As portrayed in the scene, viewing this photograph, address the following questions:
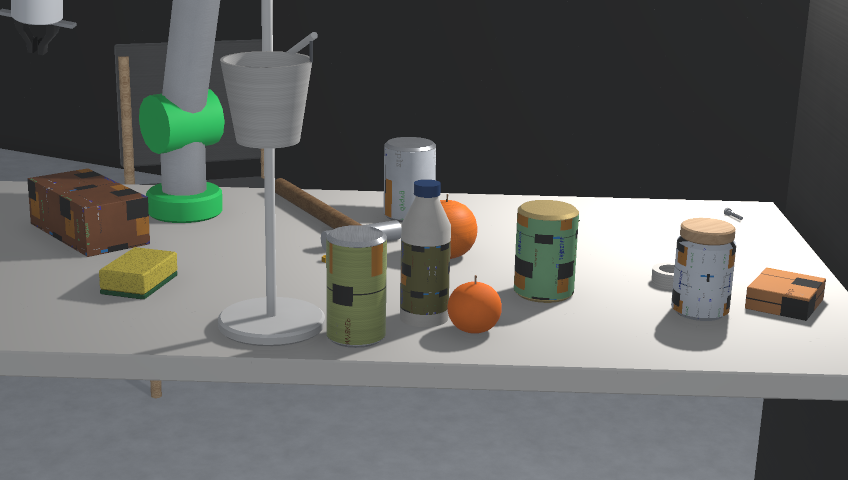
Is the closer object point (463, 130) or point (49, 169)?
point (463, 130)

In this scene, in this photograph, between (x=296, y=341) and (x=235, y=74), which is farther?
(x=296, y=341)

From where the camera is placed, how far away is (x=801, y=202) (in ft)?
6.27

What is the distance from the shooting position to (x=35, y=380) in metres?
3.41

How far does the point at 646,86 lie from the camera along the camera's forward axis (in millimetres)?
4319

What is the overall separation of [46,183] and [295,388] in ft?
5.66

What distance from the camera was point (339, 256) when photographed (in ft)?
4.50

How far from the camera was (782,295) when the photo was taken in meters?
1.52

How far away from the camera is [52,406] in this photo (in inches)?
128.41

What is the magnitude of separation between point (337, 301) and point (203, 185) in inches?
20.41

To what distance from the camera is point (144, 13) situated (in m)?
5.15

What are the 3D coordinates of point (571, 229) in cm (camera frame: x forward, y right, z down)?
(152.6, 17.5, -1.2)

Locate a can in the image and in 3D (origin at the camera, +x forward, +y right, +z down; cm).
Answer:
(546, 250), at (152.3, 14.5, 1.2)

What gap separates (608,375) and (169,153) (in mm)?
752

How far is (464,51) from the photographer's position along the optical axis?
4.58 m

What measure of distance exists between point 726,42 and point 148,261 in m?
2.99

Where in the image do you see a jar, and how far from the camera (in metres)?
[704,269], 1.478 metres

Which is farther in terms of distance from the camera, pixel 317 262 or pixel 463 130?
pixel 463 130

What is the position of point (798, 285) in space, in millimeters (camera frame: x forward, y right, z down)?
(1543, 450, 55)
